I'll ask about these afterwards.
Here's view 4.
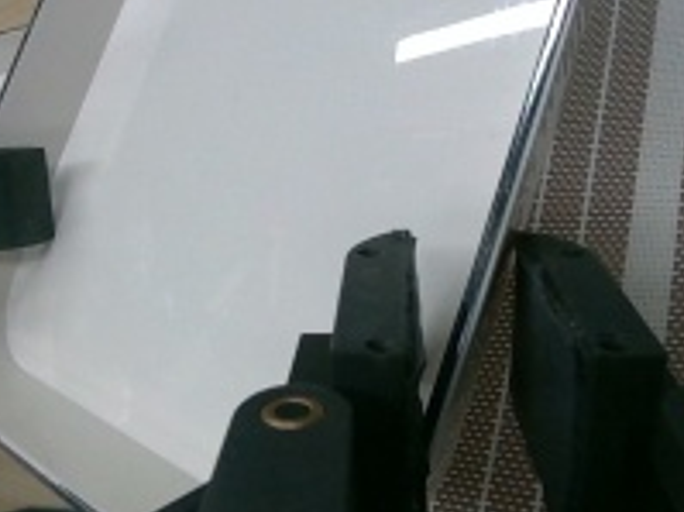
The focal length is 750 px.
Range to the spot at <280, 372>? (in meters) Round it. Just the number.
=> 0.13
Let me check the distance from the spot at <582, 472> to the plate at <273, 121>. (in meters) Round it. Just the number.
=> 0.11
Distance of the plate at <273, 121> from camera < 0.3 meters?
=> Yes
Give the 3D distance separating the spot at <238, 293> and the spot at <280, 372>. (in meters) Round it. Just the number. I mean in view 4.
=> 0.02
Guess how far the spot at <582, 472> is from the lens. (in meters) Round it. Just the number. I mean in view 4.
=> 0.07
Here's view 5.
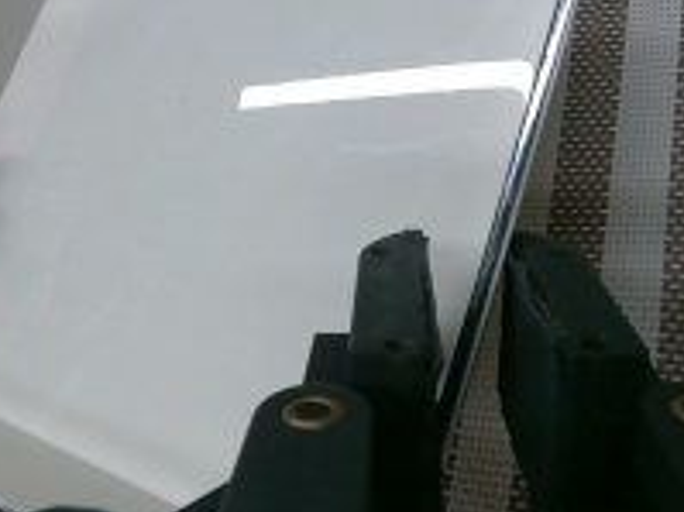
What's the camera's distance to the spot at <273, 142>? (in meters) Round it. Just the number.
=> 0.15
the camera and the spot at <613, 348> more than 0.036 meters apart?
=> Yes
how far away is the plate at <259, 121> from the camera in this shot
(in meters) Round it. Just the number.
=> 0.15
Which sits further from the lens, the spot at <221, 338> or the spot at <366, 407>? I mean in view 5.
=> spot at <221, 338>
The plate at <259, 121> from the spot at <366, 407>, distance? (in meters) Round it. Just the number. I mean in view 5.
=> 0.09
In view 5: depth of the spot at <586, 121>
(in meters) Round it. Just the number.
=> 0.16
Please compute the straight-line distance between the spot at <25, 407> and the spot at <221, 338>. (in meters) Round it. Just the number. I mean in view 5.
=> 0.05
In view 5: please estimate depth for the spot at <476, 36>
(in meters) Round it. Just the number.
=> 0.13
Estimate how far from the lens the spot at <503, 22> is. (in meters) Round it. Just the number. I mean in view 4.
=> 0.13
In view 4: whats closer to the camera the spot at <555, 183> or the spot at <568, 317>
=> spot at <568, 317>
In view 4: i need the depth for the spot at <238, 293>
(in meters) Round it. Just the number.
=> 0.15
